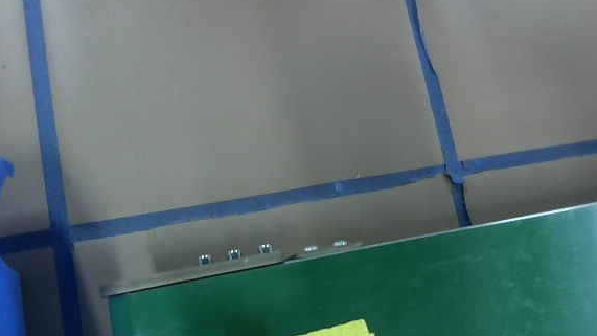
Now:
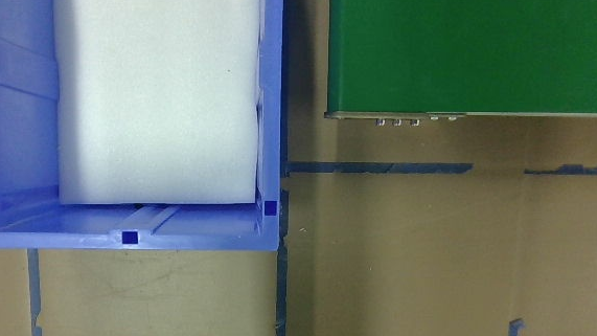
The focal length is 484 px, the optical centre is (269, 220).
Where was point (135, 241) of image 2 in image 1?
out of view
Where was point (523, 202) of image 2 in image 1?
out of view
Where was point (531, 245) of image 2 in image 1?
out of view
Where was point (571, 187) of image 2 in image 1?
out of view
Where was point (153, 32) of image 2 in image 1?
out of view
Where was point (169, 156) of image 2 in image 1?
out of view
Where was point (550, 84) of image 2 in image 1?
out of view
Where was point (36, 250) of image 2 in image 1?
out of view
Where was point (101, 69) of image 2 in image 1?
out of view
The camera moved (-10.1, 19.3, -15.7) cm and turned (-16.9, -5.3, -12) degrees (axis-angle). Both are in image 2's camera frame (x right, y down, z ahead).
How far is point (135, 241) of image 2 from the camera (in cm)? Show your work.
Match in image 1: out of view, so can't triangulate
Depth by eye ≈ 32.8 cm
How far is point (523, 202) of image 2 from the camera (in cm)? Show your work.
Match in image 1: out of view, so can't triangulate
Depth by eye ≈ 47.4 cm
